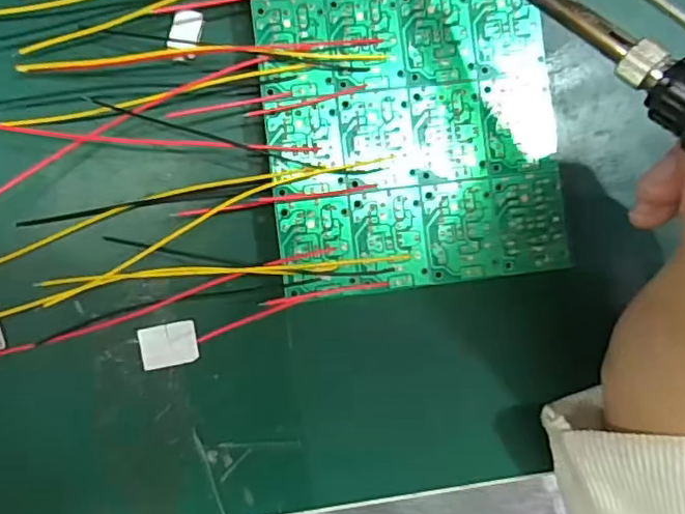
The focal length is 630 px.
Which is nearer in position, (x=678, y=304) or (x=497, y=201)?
(x=678, y=304)

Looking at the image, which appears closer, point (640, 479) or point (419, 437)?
point (640, 479)

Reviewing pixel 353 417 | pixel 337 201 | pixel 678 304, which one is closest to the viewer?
pixel 678 304

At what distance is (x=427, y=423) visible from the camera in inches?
9.73

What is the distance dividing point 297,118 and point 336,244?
0.045 meters

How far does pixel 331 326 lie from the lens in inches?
9.24

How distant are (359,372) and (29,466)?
0.410 ft

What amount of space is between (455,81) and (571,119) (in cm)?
5.5

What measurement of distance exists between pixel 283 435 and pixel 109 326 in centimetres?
7.4

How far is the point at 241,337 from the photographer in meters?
0.228

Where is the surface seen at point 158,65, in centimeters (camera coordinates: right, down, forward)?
(-6.6, -6.9, 21.6)

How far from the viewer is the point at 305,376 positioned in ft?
0.765

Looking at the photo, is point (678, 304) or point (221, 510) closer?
point (678, 304)

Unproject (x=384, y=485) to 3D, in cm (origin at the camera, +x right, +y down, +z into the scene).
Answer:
(1.5, 8.5, 24.4)

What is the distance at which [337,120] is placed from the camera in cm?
21.6

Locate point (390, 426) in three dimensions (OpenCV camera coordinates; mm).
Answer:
(17, 63, 244)

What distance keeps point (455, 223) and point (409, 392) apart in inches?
2.67

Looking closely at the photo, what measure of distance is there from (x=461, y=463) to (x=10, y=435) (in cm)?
16.7

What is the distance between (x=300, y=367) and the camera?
0.763ft

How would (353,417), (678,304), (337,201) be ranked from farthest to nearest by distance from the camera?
1. (353,417)
2. (337,201)
3. (678,304)

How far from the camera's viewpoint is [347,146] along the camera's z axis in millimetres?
217

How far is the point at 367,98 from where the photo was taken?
21.8cm

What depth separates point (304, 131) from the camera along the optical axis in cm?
21.5
